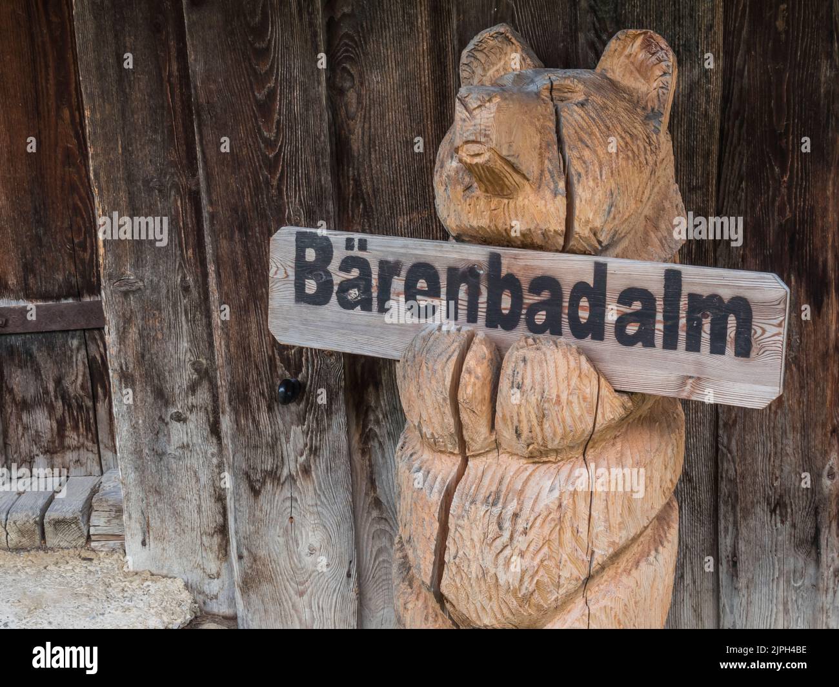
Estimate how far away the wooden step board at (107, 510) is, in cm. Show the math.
Edge pixels: (105, 472), (109, 550)
True size ≈ 28.2 cm
Apparent size = √((109 − 105)² + (550 − 472)²) = 78 px
Focal length ≈ 810 px
Distance from the camera = focal length × true size / apparent size = 810 × 28.2 / 78 = 292.8 cm
